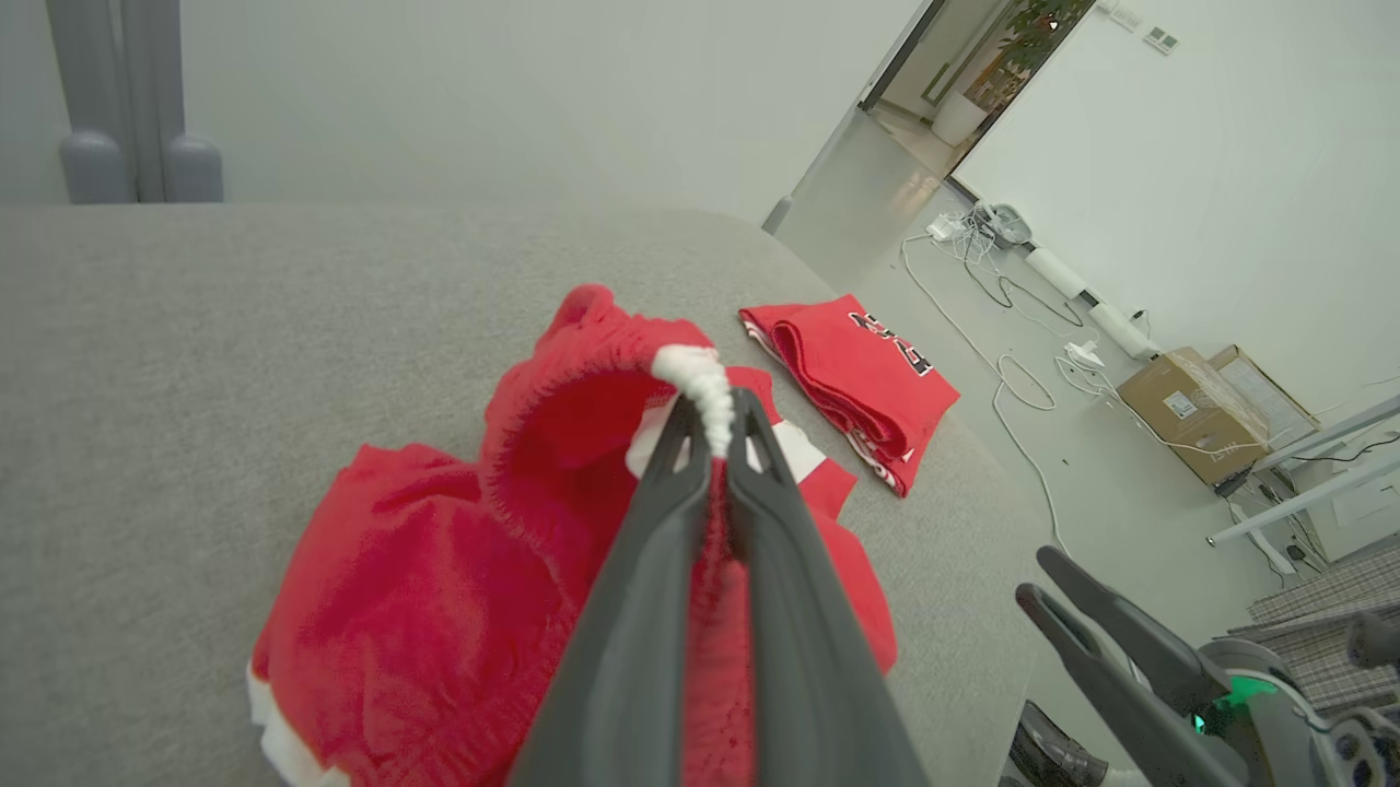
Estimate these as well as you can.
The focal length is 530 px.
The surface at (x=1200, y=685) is 89 mm above the table.
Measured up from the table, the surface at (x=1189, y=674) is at 89 mm.
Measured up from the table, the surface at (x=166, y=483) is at 0 mm.
